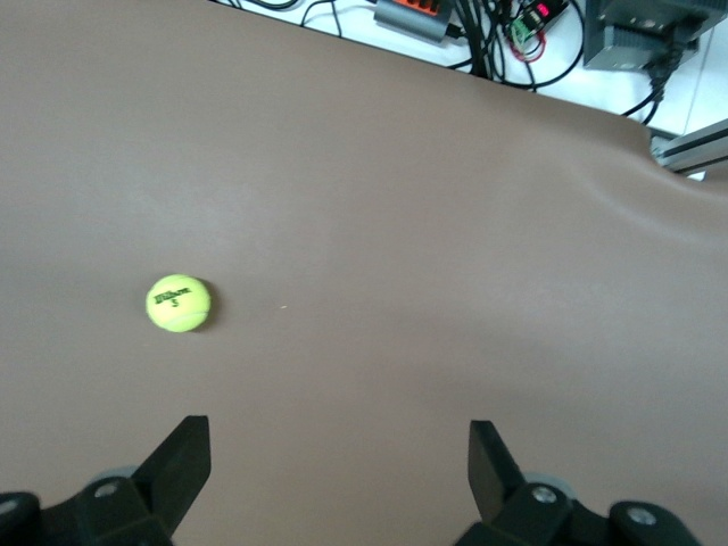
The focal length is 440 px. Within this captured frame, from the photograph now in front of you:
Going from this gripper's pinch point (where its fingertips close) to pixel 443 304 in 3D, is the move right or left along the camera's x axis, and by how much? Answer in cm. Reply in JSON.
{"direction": "right", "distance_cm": 10.9}

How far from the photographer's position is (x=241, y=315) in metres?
0.566

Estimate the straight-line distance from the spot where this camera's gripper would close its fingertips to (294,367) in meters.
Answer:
0.418

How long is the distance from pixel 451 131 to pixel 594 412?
42.1cm

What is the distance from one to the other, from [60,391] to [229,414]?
0.215 meters

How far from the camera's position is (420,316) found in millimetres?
576

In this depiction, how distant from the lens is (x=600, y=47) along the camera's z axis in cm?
55.6

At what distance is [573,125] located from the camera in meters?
0.582

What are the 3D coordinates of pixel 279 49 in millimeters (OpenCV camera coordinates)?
(-114, -294, 564)

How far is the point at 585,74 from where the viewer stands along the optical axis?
0.590 m

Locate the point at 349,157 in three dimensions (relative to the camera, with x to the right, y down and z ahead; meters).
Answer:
(-0.023, -0.155, 0.569)

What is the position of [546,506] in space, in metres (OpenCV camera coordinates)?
(0.041, 0.053, 0.101)

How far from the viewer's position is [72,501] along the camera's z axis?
10.5 cm

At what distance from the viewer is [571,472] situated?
1.934 ft

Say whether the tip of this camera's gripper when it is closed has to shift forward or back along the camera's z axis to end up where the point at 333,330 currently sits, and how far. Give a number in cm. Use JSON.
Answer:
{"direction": "forward", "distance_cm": 40.7}

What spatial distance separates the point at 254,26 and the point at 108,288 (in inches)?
15.09

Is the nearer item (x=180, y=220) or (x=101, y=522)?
(x=101, y=522)

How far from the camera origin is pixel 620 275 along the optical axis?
23.15 inches

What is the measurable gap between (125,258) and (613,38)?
674 mm

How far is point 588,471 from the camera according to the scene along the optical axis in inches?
23.25

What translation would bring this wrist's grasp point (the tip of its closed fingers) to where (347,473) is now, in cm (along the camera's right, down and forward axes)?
(-1.6, 19.4, 41.1)

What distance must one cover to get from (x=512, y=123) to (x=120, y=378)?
607 millimetres

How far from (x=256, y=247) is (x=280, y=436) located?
246 mm

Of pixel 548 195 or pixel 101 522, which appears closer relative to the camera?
pixel 101 522
